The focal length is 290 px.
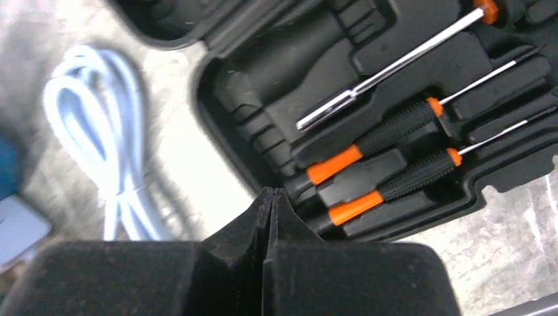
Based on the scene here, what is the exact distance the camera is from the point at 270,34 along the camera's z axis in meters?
0.150

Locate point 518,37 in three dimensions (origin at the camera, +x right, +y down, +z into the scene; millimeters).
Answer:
(114, -58, 137)

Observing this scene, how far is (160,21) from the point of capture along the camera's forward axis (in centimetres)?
16.3

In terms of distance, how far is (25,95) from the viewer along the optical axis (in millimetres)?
215

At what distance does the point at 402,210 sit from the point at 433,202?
1.7 cm

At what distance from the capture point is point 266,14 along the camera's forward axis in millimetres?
141

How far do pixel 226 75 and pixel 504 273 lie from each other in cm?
22.9

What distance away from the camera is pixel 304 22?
0.493 ft

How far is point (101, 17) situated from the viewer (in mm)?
185

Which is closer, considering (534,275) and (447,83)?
(447,83)

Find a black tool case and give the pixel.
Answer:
(264, 126)

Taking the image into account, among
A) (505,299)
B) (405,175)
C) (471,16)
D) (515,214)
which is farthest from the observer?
(505,299)

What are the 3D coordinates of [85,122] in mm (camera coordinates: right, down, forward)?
(-140, -24, 200)

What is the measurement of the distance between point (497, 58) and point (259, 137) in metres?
0.133

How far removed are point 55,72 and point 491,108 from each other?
0.279 meters

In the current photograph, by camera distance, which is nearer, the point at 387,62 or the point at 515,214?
the point at 387,62

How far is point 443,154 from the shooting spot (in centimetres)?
15.3

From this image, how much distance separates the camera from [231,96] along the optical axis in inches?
6.91
